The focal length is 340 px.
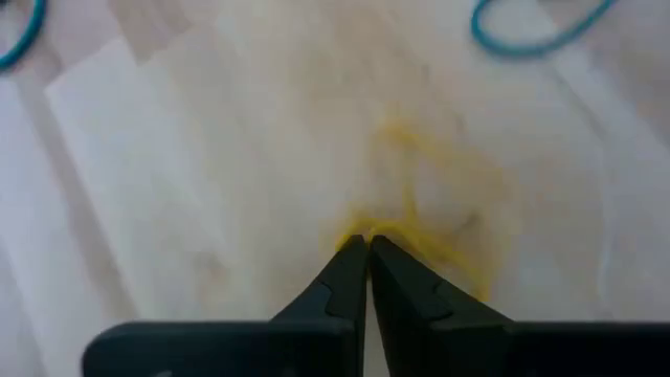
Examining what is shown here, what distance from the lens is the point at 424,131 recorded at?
0.368 ft

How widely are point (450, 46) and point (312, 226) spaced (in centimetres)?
7.7

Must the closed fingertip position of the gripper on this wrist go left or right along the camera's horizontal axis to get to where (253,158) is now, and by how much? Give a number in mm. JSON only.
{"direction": "left", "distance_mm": 40}

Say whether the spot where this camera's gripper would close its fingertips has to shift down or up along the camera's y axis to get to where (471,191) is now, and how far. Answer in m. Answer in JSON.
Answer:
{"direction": "up", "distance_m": 0.019}

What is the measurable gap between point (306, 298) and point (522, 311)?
0.233 feet

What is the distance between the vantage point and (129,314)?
0.121 metres

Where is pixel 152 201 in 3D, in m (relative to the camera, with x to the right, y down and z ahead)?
(-0.069, 0.004, 0.126)

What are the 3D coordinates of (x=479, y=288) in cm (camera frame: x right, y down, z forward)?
(4.3, 2.9, 10.2)

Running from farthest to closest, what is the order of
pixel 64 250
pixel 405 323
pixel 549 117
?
pixel 64 250 → pixel 549 117 → pixel 405 323

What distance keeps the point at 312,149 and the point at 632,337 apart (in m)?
0.097

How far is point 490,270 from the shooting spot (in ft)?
0.337

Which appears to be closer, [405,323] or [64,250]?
[405,323]

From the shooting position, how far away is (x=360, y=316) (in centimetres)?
6.5

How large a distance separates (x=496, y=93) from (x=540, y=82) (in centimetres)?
1.4

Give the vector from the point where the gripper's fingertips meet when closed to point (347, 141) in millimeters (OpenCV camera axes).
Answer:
(-7, -36, 7)

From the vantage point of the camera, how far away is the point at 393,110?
0.378 feet

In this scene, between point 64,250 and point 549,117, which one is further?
point 64,250

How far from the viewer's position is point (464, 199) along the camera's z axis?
0.107 m

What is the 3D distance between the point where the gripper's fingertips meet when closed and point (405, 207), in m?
0.018

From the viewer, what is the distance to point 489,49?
113 mm

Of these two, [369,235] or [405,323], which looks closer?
[405,323]

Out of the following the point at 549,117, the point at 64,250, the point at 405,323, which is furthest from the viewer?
the point at 64,250

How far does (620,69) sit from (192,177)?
0.482 ft

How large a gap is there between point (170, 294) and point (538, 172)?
129 mm

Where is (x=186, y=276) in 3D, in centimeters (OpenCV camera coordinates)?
(-5.3, 3.0, 11.9)

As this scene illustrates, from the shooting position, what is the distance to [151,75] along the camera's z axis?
0.134m

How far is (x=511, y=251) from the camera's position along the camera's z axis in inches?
4.03
